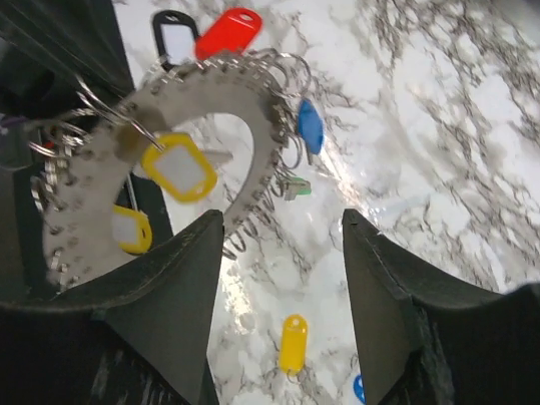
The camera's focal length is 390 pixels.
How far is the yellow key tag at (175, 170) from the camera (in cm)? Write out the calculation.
Actual size ≈ 2.2 cm
Endpoints: (158, 184), (201, 152)
Size in pixels = √((201 - 158)² + (184 - 152)²) = 54 px
Depth = focal length · actual size / size in pixels = 390 · 2.2 / 54 = 15.9 cm
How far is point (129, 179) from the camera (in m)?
0.434
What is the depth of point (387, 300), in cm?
7.7
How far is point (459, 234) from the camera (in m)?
0.362
